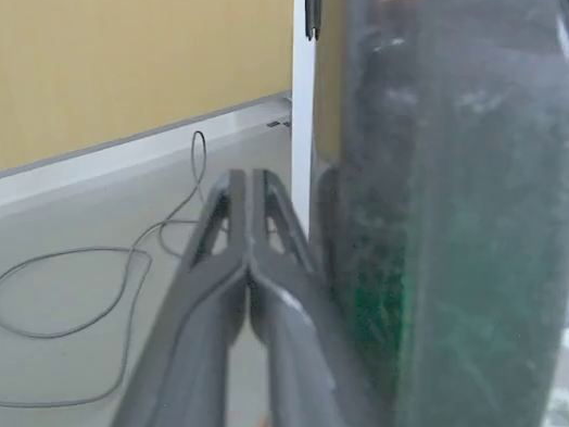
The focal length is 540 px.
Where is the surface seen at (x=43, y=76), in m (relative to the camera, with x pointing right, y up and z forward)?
(-0.464, 0.262, 0.971)

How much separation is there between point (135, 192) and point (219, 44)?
1.262ft

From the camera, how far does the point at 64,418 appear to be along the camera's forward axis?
66.8 cm

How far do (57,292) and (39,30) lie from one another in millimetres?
479

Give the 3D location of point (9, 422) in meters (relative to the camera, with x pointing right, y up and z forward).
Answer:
(-0.341, -0.258, 0.657)

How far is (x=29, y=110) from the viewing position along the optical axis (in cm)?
98.8

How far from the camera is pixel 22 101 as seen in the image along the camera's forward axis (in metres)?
0.972

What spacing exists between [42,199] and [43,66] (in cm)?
28.2

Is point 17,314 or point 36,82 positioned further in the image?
point 36,82

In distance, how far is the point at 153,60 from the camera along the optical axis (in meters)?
1.090

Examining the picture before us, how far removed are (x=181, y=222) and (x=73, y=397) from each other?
40.3cm

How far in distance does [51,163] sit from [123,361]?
518 millimetres

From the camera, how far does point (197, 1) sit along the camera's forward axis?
108.1cm

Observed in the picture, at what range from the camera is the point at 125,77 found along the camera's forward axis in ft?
3.505

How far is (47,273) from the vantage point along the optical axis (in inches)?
34.99

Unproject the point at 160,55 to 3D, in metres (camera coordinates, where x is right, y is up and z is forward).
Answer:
(-0.266, 0.336, 1.094)

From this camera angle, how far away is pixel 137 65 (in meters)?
1.073

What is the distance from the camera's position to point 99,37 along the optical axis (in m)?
0.995

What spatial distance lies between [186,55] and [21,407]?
29.80 inches
